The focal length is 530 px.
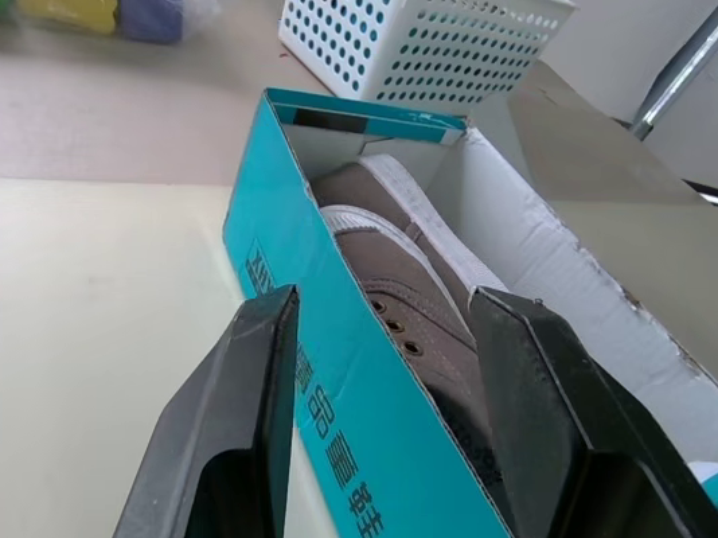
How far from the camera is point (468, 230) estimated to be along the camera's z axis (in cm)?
32.3

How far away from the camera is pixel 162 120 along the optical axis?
35.9cm

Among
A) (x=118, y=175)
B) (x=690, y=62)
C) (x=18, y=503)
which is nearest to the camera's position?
(x=18, y=503)

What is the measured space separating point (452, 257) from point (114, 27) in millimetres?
331

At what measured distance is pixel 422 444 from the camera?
15.3 cm

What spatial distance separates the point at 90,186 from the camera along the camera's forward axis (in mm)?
287

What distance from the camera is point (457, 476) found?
141 mm

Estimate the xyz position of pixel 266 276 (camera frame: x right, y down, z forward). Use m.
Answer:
(-0.041, 0.004, 0.236)

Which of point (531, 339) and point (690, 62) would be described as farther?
point (690, 62)

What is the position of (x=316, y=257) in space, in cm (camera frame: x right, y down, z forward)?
(-1.6, -0.4, 19.8)

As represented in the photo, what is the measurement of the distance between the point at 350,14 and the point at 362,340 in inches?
13.58

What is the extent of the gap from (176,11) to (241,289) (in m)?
0.276

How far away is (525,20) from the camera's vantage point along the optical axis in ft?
1.558

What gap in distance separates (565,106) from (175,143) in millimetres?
601

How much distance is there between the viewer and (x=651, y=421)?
2.64 inches

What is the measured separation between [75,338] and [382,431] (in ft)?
0.452

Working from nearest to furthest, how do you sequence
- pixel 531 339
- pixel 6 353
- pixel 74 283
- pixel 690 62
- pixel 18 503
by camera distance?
pixel 531 339
pixel 18 503
pixel 6 353
pixel 74 283
pixel 690 62

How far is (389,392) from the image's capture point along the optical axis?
0.542ft

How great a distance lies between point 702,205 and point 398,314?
611mm

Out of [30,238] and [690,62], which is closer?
[30,238]

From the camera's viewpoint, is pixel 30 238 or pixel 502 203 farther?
pixel 502 203

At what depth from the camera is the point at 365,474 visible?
0.178 metres

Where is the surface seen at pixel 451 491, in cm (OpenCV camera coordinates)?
(2.5, 6.1, 14.4)
